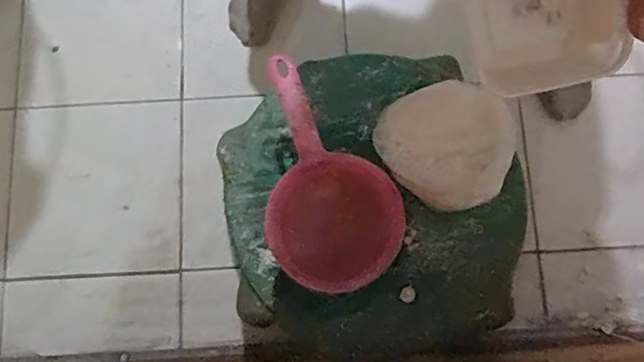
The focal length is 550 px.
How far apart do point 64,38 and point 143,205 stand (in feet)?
1.178

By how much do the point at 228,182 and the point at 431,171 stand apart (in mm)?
253

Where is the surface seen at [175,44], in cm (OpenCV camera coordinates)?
(-27.1, -25.4, 100.4)

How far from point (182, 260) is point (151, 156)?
0.625 ft

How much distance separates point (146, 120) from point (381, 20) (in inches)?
18.46

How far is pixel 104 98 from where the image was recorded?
0.998 m

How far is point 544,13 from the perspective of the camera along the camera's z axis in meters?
0.426

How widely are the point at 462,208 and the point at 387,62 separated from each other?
0.704 ft

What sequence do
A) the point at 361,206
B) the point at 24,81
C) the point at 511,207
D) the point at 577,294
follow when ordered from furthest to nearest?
the point at 24,81
the point at 577,294
the point at 511,207
the point at 361,206

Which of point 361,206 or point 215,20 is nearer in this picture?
point 361,206

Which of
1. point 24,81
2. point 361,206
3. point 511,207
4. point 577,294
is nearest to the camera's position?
point 361,206

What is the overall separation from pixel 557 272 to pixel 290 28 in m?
0.637

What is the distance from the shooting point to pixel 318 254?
0.573 metres

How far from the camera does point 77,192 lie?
0.957 meters

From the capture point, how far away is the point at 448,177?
645mm

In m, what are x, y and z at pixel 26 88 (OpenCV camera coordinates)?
(-0.541, -0.171, 1.007)

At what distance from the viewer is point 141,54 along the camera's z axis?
3.321 feet

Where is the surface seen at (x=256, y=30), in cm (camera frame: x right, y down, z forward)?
(-12.1, -28.0, 100.5)

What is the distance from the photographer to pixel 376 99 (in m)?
0.700

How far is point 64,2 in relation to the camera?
103.3 cm

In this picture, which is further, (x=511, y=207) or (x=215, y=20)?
(x=215, y=20)

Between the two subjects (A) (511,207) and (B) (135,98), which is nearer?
(A) (511,207)

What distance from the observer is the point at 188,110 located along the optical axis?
983mm
